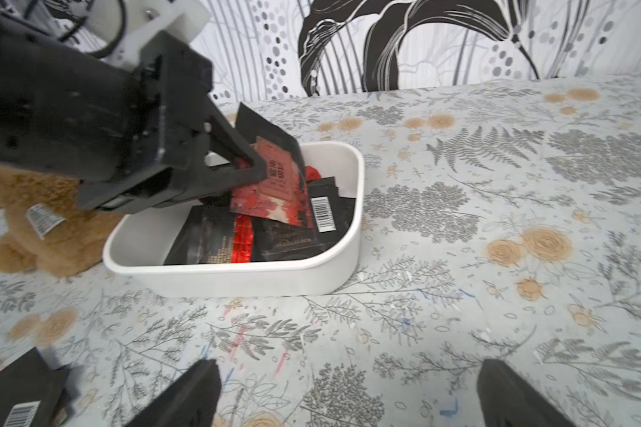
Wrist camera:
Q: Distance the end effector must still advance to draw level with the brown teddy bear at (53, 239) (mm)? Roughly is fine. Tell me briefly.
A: About 182 millimetres along the axis.
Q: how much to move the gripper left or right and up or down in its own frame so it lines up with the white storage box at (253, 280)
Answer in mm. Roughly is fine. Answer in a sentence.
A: The gripper should go 82 millimetres to the left and 69 millimetres down.
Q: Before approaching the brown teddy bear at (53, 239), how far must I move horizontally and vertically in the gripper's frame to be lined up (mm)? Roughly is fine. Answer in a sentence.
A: It's 300 millimetres to the left and 65 millimetres down in the gripper's frame.
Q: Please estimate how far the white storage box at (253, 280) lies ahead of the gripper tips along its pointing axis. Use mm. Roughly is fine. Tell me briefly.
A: Close to 128 millimetres.
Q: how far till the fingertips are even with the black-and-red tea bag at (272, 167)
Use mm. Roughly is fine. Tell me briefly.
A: The black-and-red tea bag at (272, 167): 172 millimetres.
